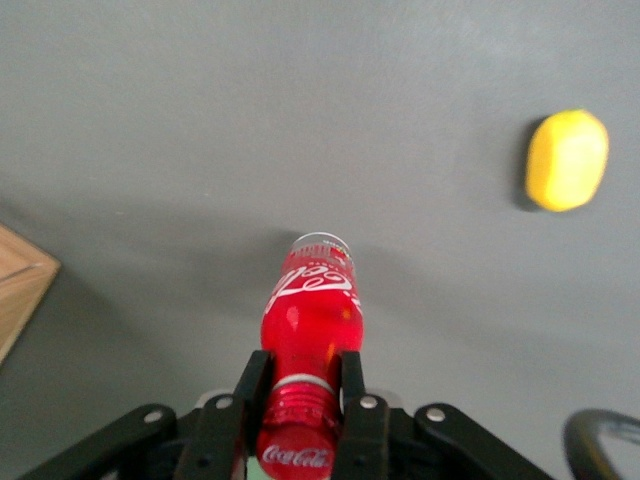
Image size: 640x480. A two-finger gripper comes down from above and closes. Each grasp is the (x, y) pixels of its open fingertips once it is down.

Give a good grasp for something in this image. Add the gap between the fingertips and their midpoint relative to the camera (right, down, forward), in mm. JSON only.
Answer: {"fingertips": [[545, 213], [569, 106]], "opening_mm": 90, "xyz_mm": [197, -67, 325]}

